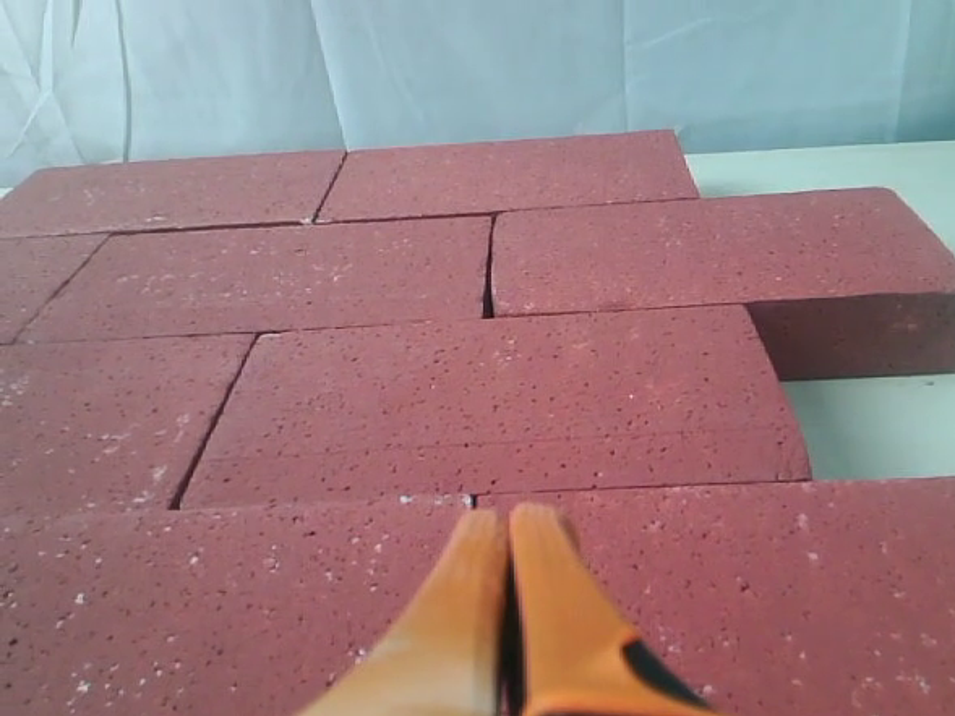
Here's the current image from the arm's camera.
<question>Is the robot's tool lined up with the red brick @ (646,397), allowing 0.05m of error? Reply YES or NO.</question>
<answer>NO</answer>
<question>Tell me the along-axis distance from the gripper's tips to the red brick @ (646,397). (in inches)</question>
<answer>8.0in</answer>
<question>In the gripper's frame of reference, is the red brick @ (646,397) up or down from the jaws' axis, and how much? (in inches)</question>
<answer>2.4in down</answer>
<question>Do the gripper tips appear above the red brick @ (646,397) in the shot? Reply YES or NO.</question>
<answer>NO</answer>
